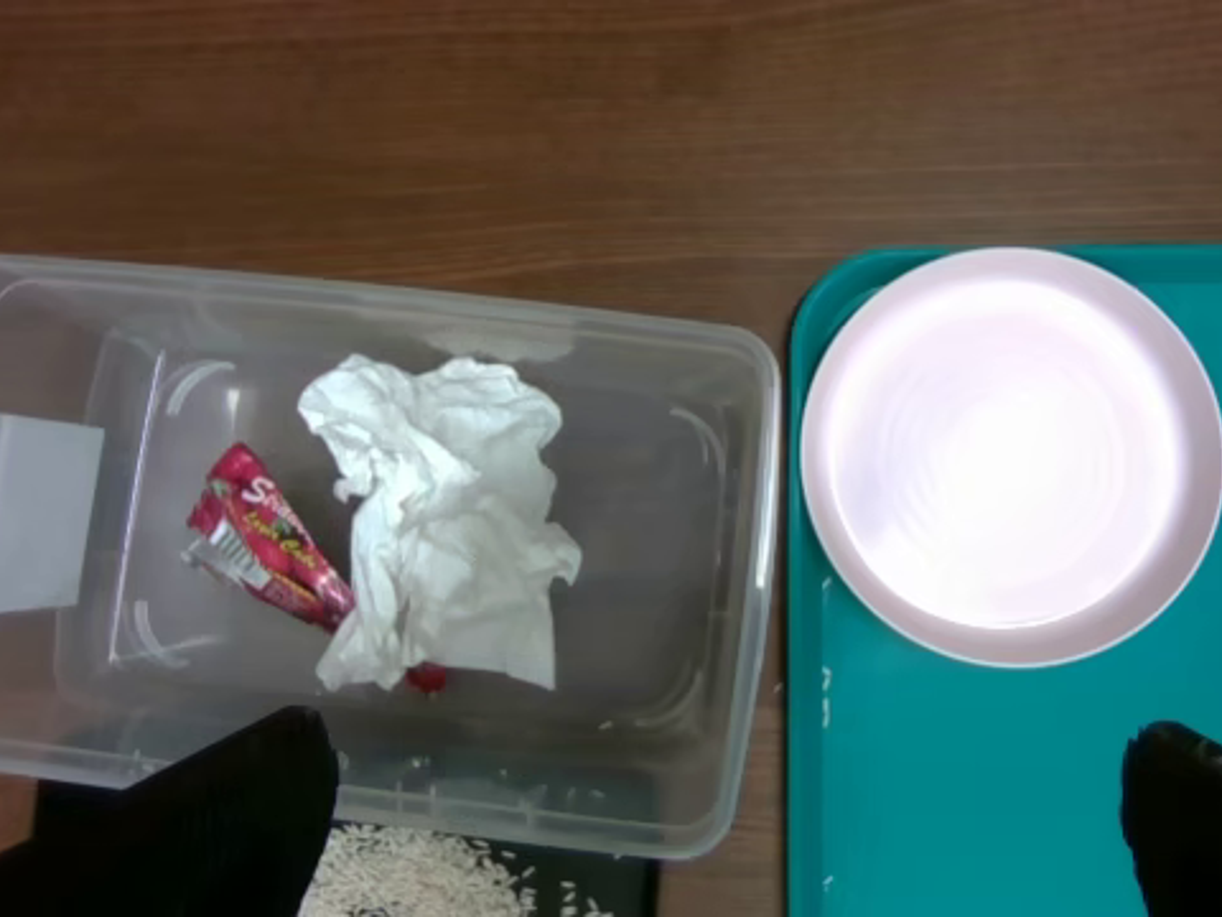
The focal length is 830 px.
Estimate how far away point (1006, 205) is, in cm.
40.0
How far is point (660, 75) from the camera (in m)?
0.41
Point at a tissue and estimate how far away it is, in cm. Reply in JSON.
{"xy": [436, 520], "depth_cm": 32.6}
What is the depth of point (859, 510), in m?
0.38
